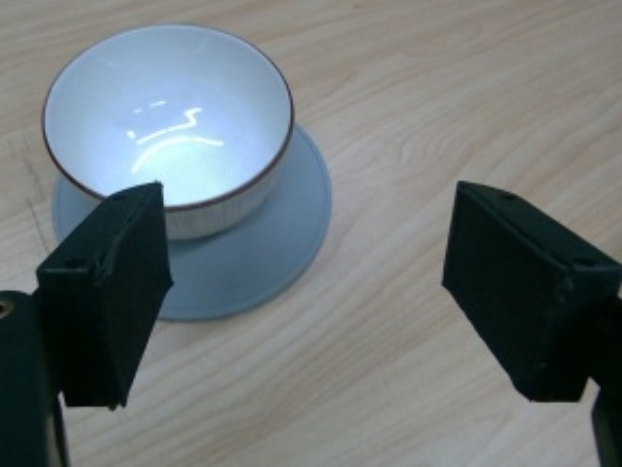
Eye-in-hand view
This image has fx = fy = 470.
flat round grey saucer pixel:
(278, 242)
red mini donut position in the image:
No red mini donut in this image.
